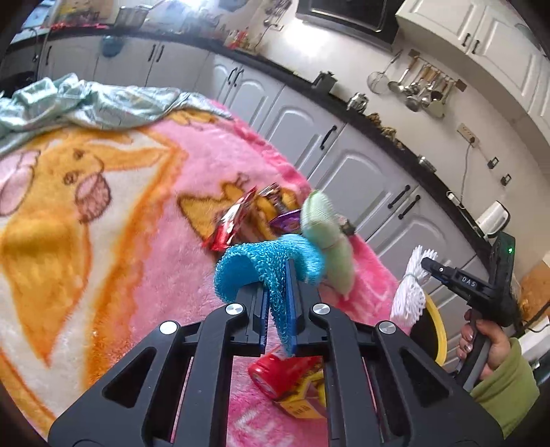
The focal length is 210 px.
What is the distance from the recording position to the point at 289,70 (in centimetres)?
134.0

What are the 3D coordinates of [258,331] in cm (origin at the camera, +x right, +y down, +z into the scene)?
(-0.6, 4.0, 6.8)

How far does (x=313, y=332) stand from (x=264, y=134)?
3.765ft

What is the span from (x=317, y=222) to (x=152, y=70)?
1.579m

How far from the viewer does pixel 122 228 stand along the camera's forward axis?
0.564ft

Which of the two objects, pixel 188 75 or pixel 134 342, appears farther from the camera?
pixel 188 75

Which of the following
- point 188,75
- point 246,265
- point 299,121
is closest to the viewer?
point 246,265

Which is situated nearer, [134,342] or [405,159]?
[134,342]

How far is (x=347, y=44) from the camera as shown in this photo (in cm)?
110.5

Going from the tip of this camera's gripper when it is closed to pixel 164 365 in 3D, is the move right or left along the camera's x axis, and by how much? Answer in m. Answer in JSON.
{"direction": "left", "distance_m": 0.032}

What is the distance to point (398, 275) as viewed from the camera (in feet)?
2.642

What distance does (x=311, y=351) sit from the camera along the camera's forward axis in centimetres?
6.2

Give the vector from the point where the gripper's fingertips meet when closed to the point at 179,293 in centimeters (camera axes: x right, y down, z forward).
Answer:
(-8.3, 3.1, 3.4)

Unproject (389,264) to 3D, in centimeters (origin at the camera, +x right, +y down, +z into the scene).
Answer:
(50.9, 20.1, 82.6)

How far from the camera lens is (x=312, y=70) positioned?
1.344 metres

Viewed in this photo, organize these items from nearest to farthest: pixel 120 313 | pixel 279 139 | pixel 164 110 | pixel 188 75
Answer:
pixel 120 313 < pixel 164 110 < pixel 279 139 < pixel 188 75

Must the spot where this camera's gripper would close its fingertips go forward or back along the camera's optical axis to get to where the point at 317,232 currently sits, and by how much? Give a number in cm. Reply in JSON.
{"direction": "forward", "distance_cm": 9.1}

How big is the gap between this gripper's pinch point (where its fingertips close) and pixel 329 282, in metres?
0.149

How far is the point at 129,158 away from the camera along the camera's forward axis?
9.51 inches

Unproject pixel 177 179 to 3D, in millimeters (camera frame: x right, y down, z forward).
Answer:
(-132, -53, 263)

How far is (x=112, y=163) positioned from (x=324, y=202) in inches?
11.38

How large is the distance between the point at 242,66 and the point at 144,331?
1405mm

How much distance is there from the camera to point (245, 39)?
4.612 ft

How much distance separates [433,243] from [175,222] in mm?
892

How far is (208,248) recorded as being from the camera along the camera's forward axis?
0.709 ft

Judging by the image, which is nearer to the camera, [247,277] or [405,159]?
[247,277]

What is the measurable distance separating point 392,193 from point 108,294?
89.6cm
